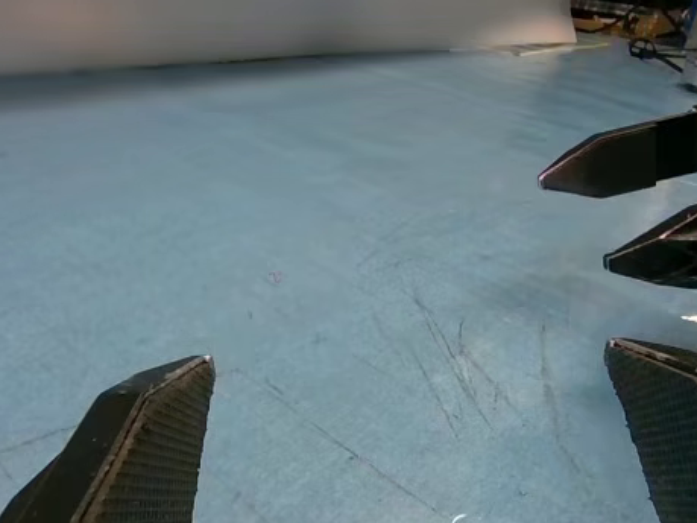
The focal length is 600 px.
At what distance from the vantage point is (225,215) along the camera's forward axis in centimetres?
30.8

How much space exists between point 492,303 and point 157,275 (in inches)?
5.58

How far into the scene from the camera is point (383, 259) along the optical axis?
282mm

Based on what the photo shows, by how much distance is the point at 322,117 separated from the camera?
483 mm

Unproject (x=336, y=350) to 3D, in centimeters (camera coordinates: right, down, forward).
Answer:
(-0.4, 3.2, 21.5)

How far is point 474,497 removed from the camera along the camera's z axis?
0.530ft

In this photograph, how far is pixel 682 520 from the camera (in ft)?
0.265

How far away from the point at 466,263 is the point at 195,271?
12.5cm

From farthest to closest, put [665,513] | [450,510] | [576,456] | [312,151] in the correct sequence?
[312,151] → [576,456] → [450,510] → [665,513]

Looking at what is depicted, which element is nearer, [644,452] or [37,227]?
[644,452]

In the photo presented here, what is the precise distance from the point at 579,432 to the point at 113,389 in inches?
6.05

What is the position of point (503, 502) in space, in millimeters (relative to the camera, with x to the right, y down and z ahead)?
(43, 66, 161)

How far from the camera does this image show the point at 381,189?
1.185 ft

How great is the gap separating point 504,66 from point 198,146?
52.7 cm

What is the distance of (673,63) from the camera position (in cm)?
95.6

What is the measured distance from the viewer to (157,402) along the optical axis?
0.266 ft

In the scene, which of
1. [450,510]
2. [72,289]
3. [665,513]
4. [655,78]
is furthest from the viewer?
[655,78]

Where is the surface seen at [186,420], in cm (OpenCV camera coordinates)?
(-2.5, 2.5, 9.1)

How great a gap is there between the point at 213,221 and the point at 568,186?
0.169 metres

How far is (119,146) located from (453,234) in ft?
0.720

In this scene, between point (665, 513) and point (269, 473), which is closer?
point (665, 513)

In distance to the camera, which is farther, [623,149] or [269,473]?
[623,149]

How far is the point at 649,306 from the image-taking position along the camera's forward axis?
10.37 inches
